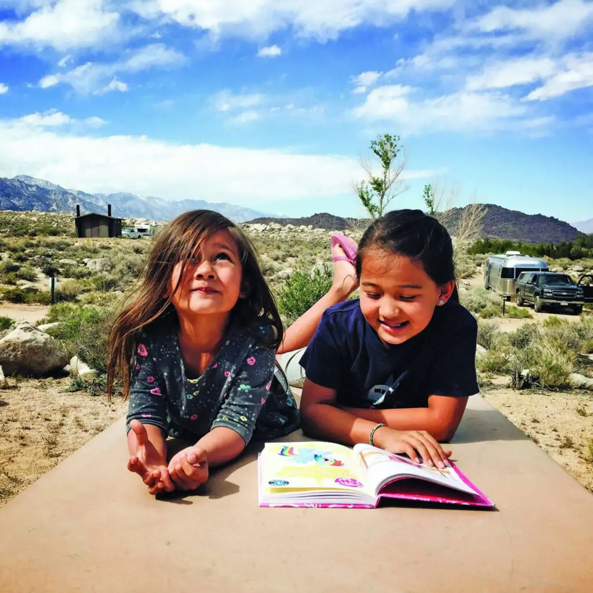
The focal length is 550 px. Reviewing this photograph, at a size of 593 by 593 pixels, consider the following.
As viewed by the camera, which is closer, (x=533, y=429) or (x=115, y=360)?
(x=115, y=360)

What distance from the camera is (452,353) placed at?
7.11ft

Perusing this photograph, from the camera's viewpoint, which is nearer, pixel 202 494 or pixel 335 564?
pixel 335 564

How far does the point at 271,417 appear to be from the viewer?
7.64ft

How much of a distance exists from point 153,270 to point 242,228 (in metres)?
0.41

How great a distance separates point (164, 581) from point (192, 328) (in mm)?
1028

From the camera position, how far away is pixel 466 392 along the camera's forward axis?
2148mm

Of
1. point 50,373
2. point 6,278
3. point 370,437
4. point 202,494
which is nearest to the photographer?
point 202,494

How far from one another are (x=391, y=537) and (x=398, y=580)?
196mm

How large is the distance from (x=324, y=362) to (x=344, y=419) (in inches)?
9.4

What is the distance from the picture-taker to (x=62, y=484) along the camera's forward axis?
1.77m

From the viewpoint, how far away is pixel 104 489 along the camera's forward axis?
1747mm

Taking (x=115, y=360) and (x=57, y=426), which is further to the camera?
(x=57, y=426)

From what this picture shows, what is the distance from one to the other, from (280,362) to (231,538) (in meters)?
2.20

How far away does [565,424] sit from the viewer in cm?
538

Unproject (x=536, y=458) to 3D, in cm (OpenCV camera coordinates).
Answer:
(91, 61, 208)

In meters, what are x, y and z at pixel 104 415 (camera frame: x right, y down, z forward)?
(-1.90, 1.18, 5.46)

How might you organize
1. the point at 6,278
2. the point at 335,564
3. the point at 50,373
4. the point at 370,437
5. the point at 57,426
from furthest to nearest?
the point at 6,278
the point at 50,373
the point at 57,426
the point at 370,437
the point at 335,564

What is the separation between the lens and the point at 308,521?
156 cm

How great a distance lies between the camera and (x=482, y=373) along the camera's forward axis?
24.0ft

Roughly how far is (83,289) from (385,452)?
15.1 m

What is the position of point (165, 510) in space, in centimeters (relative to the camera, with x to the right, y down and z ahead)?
(-38, 62, 160)

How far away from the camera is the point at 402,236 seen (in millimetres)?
2004
